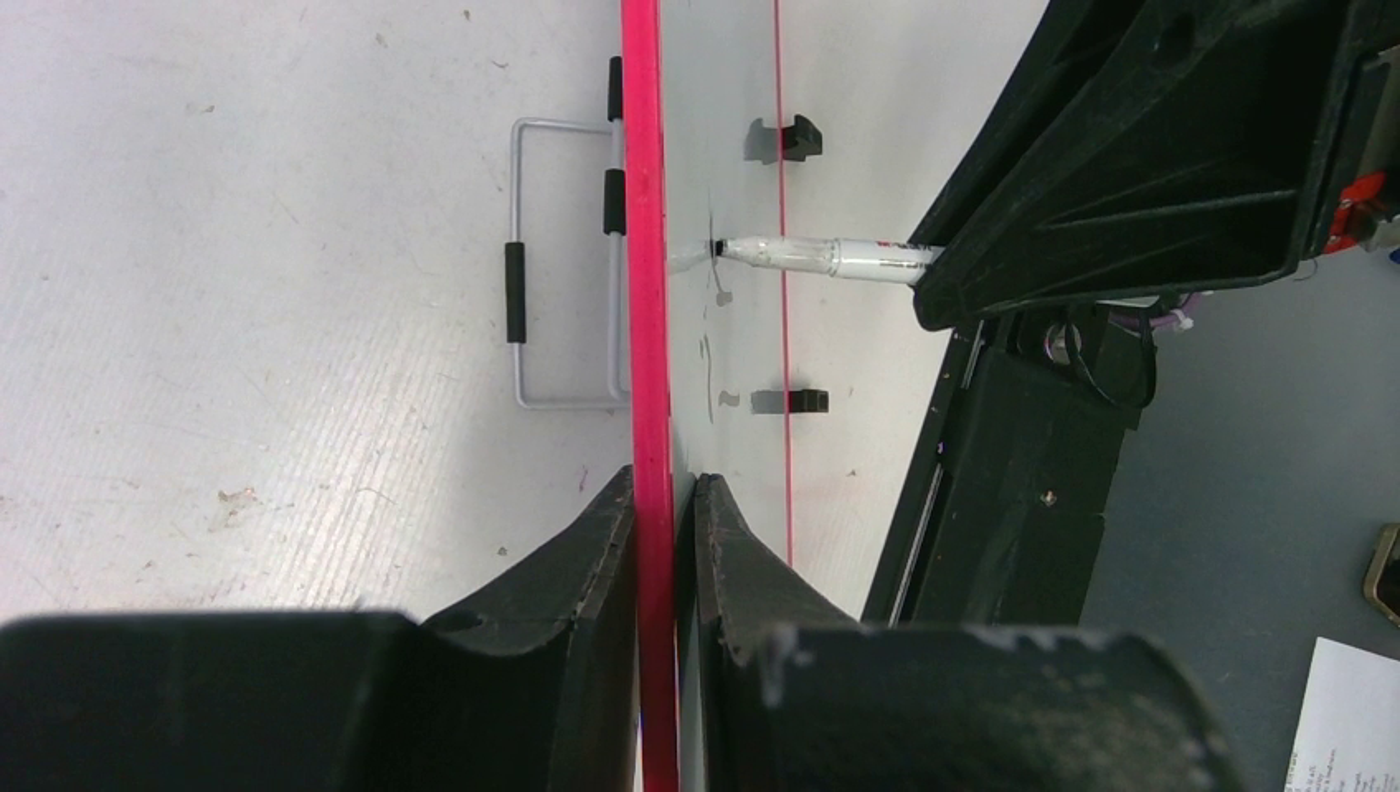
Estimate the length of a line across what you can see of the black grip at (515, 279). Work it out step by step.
Actual size ≈ 5.3 cm
Endpoints: (515, 241), (515, 342)
Size in the image = 342 − 241 = 101 px
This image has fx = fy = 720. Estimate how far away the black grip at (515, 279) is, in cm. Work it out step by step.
Depth = focal length × actual size / size in the image = 720 × 5.3 / 101 = 37.8 cm
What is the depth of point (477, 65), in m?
0.37
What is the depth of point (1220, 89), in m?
0.14
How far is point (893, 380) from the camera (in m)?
0.45
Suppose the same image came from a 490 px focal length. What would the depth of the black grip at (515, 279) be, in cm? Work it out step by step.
Depth = focal length × actual size / size in the image = 490 × 5.3 / 101 = 25.7 cm
